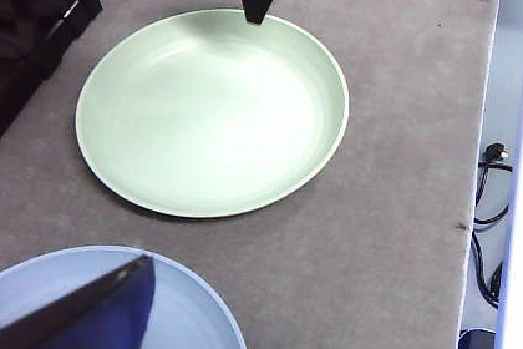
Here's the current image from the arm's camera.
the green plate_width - 19.9 centimetres
